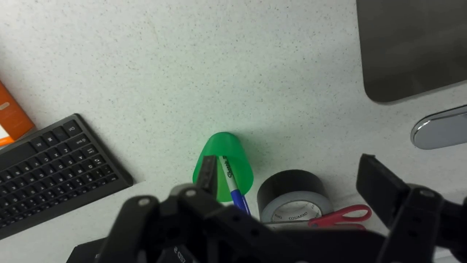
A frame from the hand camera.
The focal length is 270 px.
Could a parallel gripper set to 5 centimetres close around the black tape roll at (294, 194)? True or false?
false
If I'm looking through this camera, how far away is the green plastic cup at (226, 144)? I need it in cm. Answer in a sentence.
The camera is separated from the green plastic cup at (226, 144) by 36.5 centimetres.
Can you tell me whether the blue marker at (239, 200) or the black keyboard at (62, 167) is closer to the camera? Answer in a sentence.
Of the blue marker at (239, 200) and the black keyboard at (62, 167), the shallower in depth is the blue marker.
